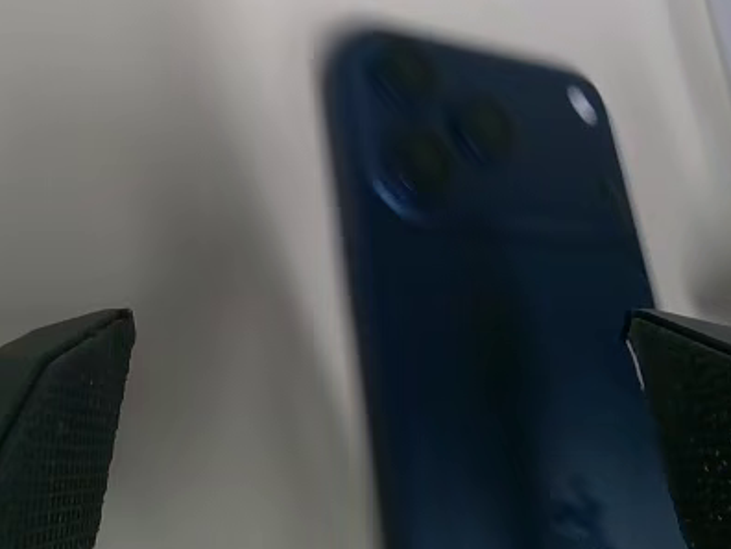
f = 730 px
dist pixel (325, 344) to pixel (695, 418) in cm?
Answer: 6.4 centimetres
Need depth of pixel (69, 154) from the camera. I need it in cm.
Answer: 11.7 centimetres
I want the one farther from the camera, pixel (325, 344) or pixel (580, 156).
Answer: Pixel (580, 156)
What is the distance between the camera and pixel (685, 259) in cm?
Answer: 20.0 centimetres
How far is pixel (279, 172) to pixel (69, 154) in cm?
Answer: 3.9 centimetres
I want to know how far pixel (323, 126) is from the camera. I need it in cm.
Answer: 14.7 centimetres
